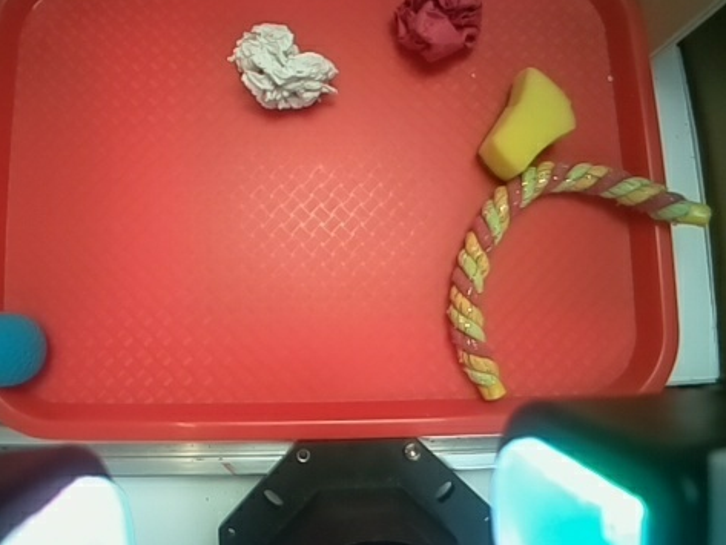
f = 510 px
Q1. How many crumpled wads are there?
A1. Two

Q2. If I drew a straight line from pixel (157, 415) to the white paper seen at (283, 68), how long would it be?
A2. 20.6 cm

Q3. Out of pixel (359, 63) and the blue ball seen at (8, 350), which one is the farther away?
A3. Pixel (359, 63)

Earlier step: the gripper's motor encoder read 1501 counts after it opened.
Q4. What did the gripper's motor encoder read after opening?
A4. 1501 counts

Q5. Tell me the distance from the viewpoint to pixel (13, 75).
A5. 28.4 cm

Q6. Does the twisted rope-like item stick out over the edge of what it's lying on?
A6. Yes, on the right side

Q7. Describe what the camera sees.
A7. A red tray with a textured surface holds a crumpled white wad, a crumpled dark red wad, a yellow sponge-like block and a curved, twisted rope-like item in yellow, green and reddish stripes. A blue ball is partly in view at the left edge. Black gripper parts show at the bottom, with a bright glow on either side.

